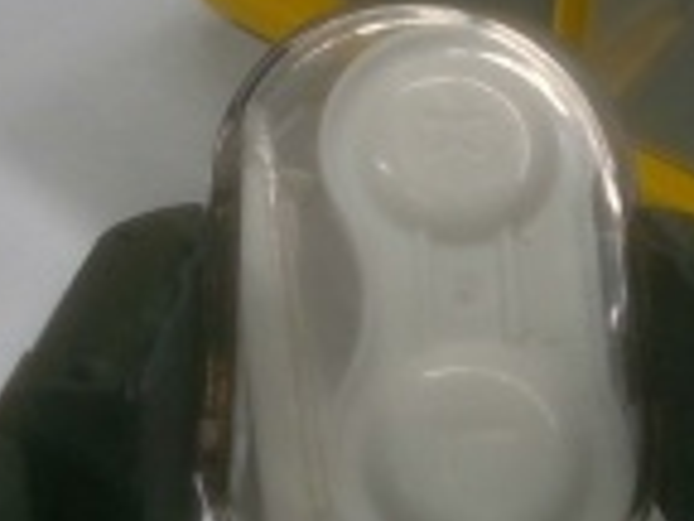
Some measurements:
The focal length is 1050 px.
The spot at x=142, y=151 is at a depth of 311 mm.
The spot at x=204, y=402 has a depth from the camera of 86 mm.
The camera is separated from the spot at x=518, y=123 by 84 mm.
